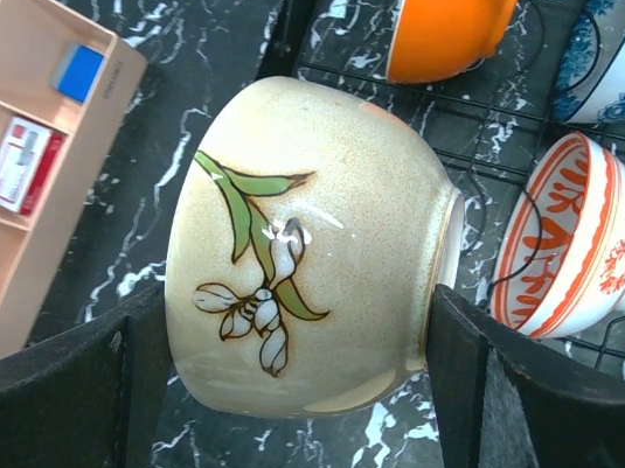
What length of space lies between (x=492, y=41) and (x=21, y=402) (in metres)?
0.29

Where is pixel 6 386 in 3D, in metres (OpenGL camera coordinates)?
(-0.044, -0.022, -0.073)

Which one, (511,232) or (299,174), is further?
(511,232)

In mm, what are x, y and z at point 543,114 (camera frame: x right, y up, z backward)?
(157, 81, -339)

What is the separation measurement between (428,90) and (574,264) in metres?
0.19

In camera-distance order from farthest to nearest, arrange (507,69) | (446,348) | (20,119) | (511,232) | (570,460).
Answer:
(20,119) > (507,69) > (511,232) > (446,348) > (570,460)

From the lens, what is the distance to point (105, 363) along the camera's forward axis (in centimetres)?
9.7

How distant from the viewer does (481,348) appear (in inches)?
3.73

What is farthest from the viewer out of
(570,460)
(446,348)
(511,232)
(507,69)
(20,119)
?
(20,119)

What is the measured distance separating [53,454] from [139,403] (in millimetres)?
36

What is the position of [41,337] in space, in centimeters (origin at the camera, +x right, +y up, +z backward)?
(-22.2, -8.5, -41.9)

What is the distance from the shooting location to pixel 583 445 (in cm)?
5.8

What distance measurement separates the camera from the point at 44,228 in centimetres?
39.4

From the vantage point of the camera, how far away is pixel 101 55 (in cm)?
40.9

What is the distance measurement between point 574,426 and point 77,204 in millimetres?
424

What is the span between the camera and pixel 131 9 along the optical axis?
43.4 centimetres

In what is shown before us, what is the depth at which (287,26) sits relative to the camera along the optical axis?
0.32 m

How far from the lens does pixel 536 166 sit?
336 mm

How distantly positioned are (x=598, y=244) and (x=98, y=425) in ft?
0.68

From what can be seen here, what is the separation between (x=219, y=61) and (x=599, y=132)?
0.28 metres

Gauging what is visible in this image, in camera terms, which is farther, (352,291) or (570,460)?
(352,291)

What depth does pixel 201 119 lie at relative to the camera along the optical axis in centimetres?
40.5
